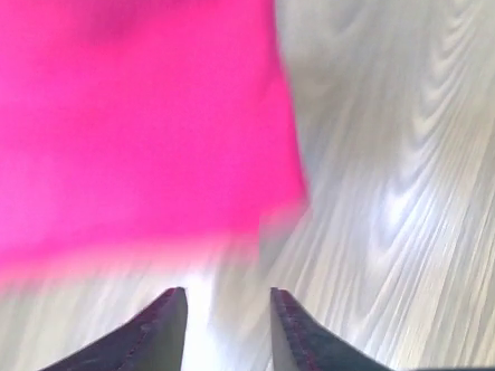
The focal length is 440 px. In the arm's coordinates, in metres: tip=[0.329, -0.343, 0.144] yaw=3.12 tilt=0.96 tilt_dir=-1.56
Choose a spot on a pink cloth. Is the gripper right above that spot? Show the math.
Pink cloth: pixel (108, 121)
Where the gripper would land: (244, 288)
Gap right in the picture ≈ -0.082 m
Gap up in the picture ≈ 0.104 m
Picture right, in the arm's axes = (cos(yaw), sin(yaw)) = (cos(3.12), sin(3.12)) = (-1.000, 0.022)
Picture up, in the arm's axes = (-sin(yaw), cos(yaw)) = (-0.022, -1.000)
Move = gap right · picture right + gap up · picture up = -0.082 · (-1.000, 0.022) + 0.104 · (-0.022, -1.000) = (0.080, -0.106) m
Goal = tip + move = (0.329, -0.343) + (0.080, -0.106) = (0.409, -0.449) m
Length of the move = √(0.080² + (-0.106)²) = 0.133 m
Lined up (within 0.02 m)? 0.133 ≥ 0.02, so no
